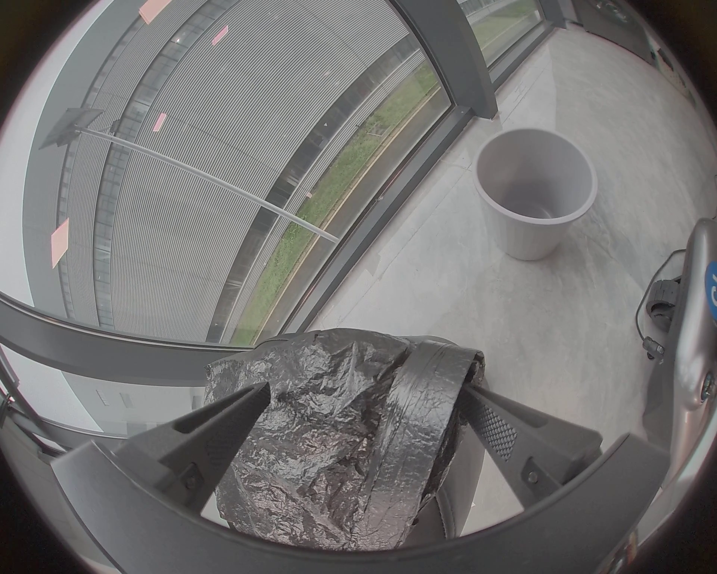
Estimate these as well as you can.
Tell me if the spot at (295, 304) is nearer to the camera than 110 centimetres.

Yep

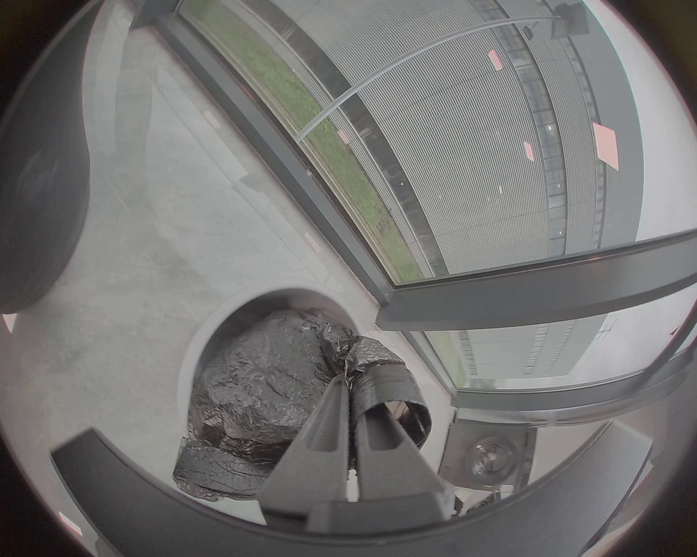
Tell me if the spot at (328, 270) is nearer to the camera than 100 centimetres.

Yep

